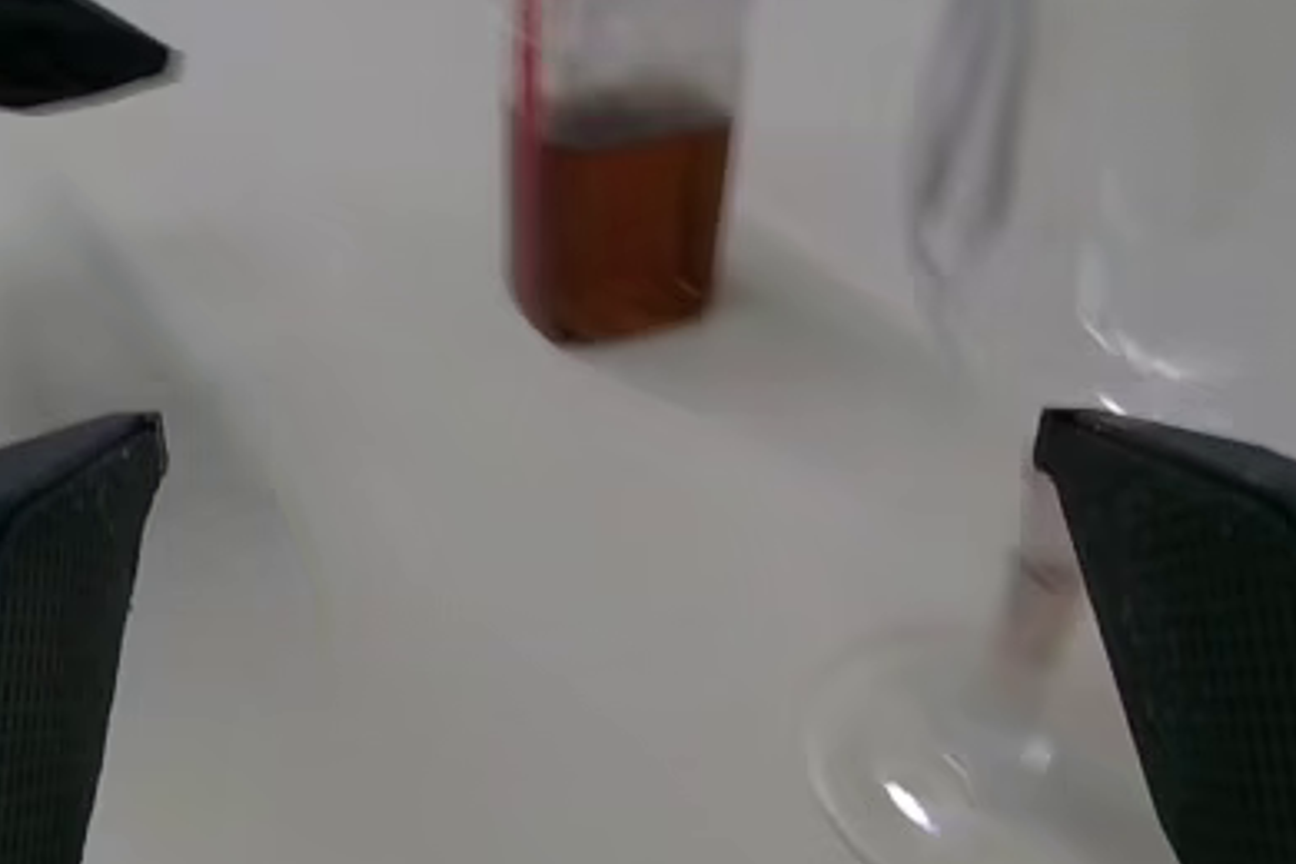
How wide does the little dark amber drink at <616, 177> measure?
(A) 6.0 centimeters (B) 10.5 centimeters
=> A
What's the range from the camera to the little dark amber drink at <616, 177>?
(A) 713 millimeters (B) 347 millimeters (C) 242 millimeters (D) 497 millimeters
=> B
